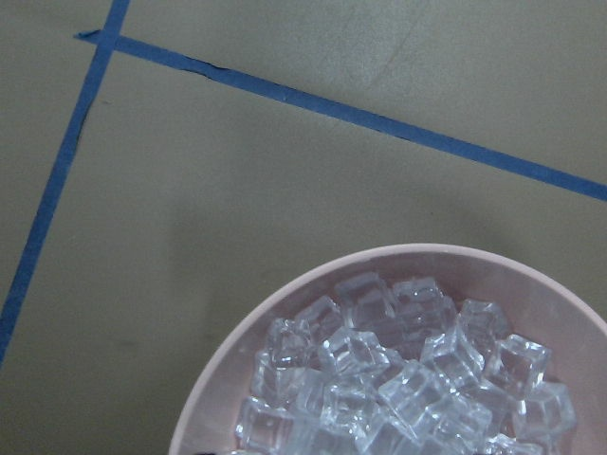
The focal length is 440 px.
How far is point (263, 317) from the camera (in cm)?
17.3
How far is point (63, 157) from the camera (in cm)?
26.3
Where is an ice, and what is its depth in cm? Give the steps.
Position in the image: (517, 364)
Edge pixels: (492, 354), (541, 378)
Apparent size = √((541 - 492)² + (378 - 354)²) = 55 px
True size ≈ 2.7 cm
Depth = focal length × true size / apparent size = 440 × 2.7 / 55 = 21.6 cm
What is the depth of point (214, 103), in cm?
27.0
